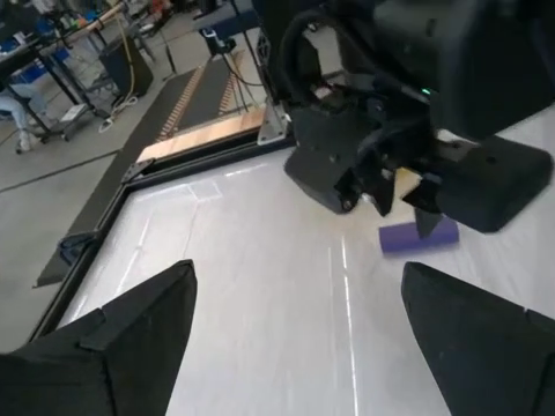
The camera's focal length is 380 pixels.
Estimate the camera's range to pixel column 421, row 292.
Looks like 9.6 cm.
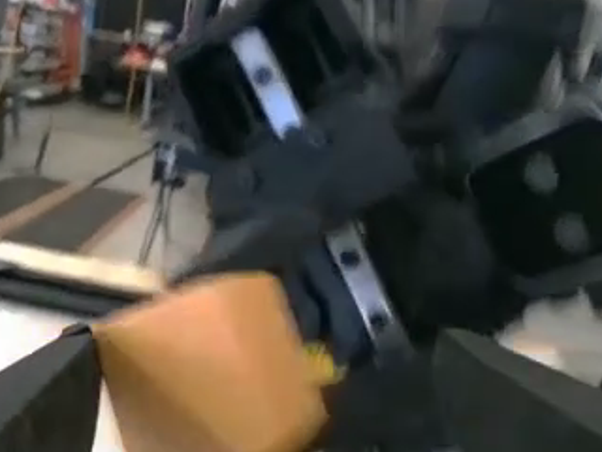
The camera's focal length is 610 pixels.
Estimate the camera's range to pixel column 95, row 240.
Looks like 322.9 cm.
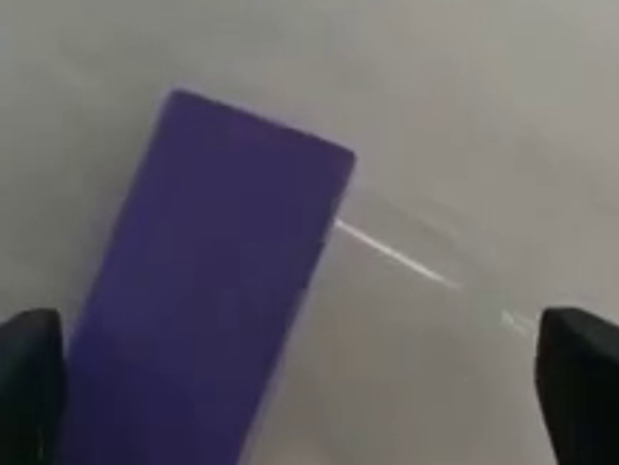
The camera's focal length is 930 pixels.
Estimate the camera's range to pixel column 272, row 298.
Looks like 11.0 cm.
